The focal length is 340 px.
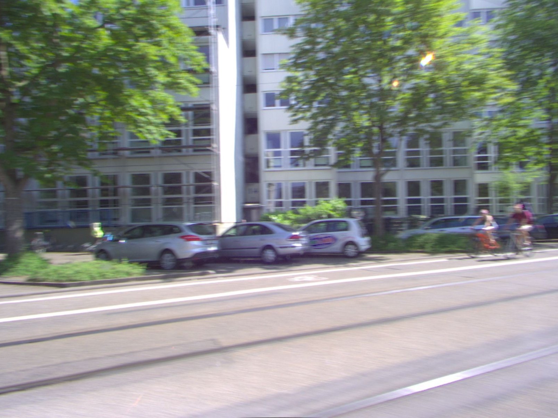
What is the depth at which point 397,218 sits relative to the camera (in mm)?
27130

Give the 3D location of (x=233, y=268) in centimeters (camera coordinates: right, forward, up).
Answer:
(-147, 1099, -184)

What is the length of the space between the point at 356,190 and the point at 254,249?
74.0 ft

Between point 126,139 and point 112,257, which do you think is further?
point 126,139

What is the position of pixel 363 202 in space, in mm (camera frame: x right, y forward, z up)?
(7941, 32362, 609)

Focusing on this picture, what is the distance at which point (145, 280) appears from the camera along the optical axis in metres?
8.62

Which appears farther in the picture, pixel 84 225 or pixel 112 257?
pixel 84 225

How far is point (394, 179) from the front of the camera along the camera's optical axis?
27.3 meters

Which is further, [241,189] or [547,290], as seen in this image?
[241,189]

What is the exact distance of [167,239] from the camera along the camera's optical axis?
404 inches

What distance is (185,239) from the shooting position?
10.1m

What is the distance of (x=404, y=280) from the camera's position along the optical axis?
315 inches

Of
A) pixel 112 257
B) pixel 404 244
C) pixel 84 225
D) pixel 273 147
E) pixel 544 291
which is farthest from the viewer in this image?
pixel 273 147

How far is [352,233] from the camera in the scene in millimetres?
12677

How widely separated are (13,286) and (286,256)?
7294 millimetres

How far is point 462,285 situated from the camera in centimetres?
714

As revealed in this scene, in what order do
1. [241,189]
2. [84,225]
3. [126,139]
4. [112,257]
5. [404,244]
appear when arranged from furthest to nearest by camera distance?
1. [241,189]
2. [126,139]
3. [84,225]
4. [404,244]
5. [112,257]

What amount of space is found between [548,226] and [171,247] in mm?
19036

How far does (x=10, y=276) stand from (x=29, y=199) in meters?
13.7

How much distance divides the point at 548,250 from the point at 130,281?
16.2 m

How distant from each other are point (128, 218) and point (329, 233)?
485 inches

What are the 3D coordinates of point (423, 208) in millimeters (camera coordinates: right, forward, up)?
(11449, 27151, 48)

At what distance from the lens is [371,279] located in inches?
318
